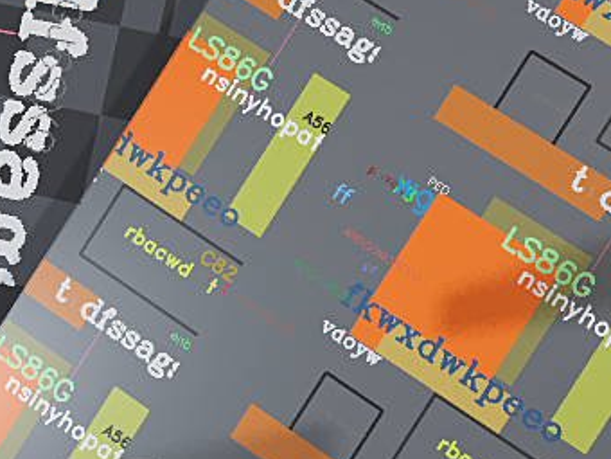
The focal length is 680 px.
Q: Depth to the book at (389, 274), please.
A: ~15.5 centimetres.
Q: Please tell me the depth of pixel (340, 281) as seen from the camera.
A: ~15.7 centimetres.
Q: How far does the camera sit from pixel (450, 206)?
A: ~15.2 centimetres.
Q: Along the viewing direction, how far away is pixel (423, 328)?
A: ~15.5 centimetres.
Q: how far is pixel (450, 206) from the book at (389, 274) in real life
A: ~2.1 centimetres.
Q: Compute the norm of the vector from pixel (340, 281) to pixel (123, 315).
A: ~5.2 centimetres.
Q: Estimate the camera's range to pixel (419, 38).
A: ~15.0 centimetres.
